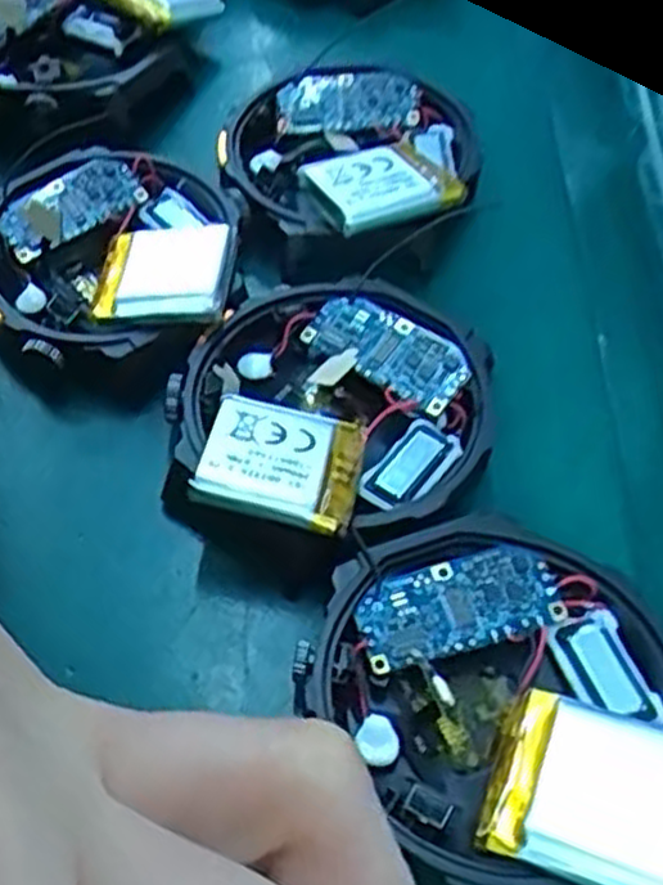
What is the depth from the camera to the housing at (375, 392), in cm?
15.1
